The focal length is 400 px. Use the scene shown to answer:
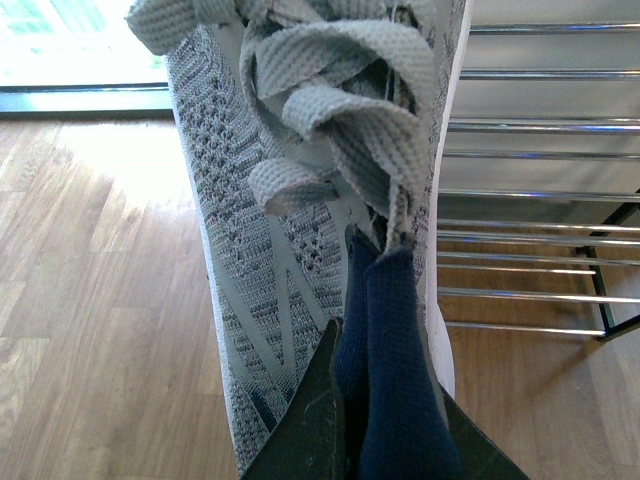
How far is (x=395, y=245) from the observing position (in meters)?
0.066

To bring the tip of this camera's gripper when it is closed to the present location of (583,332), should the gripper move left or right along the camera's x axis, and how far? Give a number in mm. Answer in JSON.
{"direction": "right", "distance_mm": 407}

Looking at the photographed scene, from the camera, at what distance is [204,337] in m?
0.660

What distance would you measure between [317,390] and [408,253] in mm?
27

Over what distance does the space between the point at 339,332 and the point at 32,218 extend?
96.9 centimetres

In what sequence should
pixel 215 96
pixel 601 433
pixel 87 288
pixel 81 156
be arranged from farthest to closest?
pixel 81 156
pixel 87 288
pixel 601 433
pixel 215 96

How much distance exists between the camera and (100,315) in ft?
2.286

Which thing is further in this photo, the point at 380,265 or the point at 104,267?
the point at 104,267

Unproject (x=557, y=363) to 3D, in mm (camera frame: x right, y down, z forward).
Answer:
(364, 180, 605)

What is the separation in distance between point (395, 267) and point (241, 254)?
0.193ft

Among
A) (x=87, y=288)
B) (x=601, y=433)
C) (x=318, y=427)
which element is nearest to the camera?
(x=318, y=427)

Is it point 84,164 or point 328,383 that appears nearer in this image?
point 328,383

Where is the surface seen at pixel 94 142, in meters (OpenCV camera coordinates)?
(-0.533, -0.245, 0.937)

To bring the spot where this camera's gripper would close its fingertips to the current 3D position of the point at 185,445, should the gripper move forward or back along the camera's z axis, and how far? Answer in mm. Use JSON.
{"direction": "forward", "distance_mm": 472}

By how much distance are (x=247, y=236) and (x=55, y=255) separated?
32.63 inches

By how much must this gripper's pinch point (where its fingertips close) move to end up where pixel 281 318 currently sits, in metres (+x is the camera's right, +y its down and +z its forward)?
(-0.019, -0.002, 0.007)

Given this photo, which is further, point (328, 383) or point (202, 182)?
point (202, 182)

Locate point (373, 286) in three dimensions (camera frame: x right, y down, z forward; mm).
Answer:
(9, 7, 65)

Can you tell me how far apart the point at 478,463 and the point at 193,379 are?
634mm

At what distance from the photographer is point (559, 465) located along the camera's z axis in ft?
1.760

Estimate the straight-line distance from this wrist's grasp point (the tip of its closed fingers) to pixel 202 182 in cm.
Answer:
6.1

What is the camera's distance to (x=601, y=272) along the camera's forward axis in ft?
2.230

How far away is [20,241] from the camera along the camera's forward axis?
80.1 centimetres

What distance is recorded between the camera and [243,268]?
0.367ft

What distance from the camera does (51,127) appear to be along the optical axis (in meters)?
0.982

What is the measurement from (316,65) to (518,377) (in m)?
0.653

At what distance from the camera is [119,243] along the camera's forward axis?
0.776 meters
